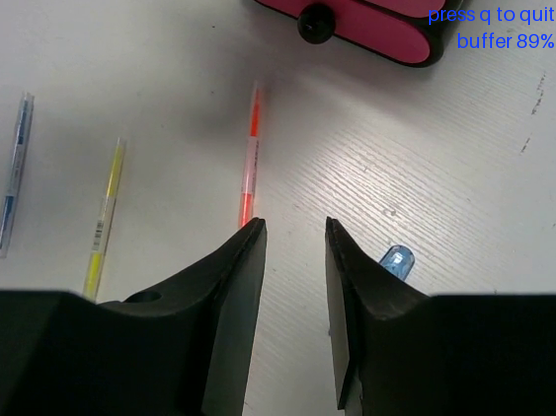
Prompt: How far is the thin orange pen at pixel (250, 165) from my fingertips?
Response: 18 centimeters away.

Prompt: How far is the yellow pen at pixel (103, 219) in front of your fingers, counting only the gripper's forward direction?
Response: Around 10 centimeters forward.

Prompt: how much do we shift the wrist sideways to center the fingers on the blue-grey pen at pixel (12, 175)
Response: Roughly 27 centimeters to the left for the blue-grey pen at pixel (12, 175).

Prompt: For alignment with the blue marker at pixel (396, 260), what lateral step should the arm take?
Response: My estimate is 7 centimeters to the right.

